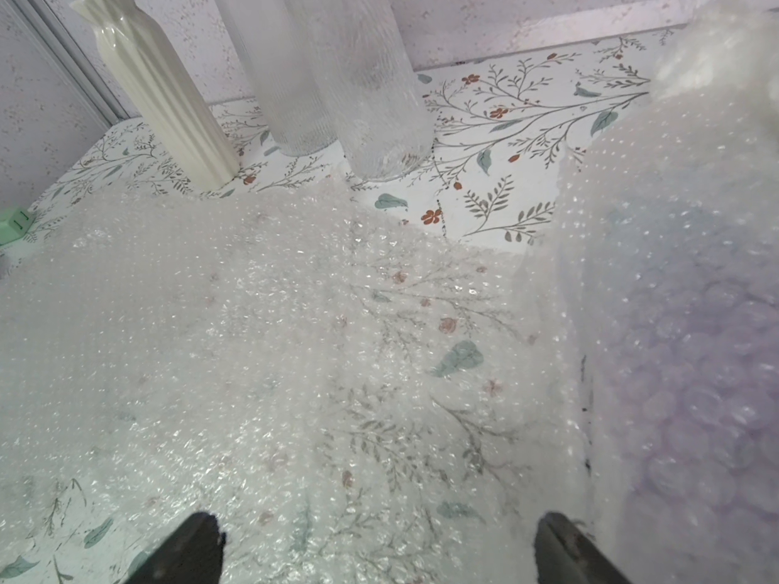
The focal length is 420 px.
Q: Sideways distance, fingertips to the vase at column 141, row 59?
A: From here, 21.5 cm left.
